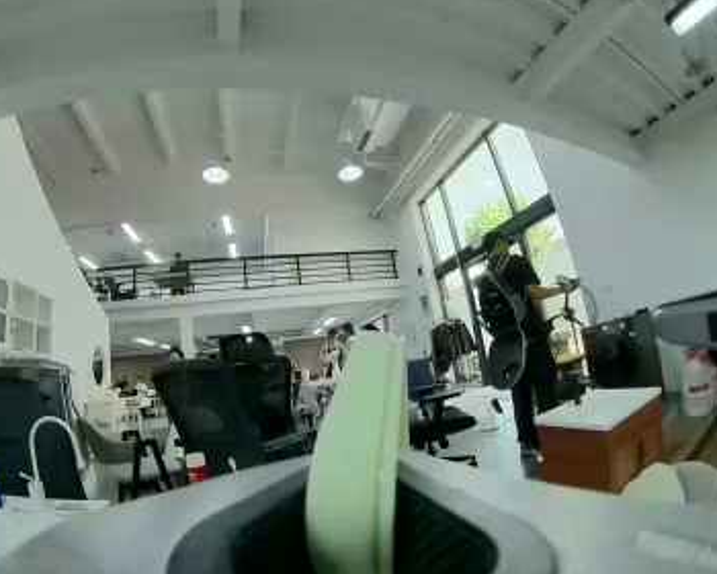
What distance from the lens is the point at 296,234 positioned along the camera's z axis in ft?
23.140

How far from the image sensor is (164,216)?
6.085 m

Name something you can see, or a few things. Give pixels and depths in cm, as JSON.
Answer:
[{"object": "railed mezzanine", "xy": [242, 269], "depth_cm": 651.1}]

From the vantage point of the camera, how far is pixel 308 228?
715.7 centimetres

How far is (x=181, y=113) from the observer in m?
5.074

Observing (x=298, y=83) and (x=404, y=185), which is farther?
(x=404, y=185)

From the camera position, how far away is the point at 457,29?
1404 mm

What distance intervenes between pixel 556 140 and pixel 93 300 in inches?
258.97

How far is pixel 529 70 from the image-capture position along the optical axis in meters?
1.652

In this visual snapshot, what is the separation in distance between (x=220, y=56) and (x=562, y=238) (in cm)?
422.6

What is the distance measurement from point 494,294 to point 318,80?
5.965 ft

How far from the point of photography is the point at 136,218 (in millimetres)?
5833

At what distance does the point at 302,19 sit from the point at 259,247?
5.989 m

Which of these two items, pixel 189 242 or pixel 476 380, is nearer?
pixel 476 380

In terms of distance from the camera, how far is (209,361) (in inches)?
35.84

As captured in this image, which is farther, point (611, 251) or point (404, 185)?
point (404, 185)

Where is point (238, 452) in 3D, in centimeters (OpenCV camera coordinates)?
(-41.6, 58.1, 95.6)

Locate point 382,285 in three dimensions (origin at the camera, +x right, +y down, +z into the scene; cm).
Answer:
(56.0, -2.3, 727.8)
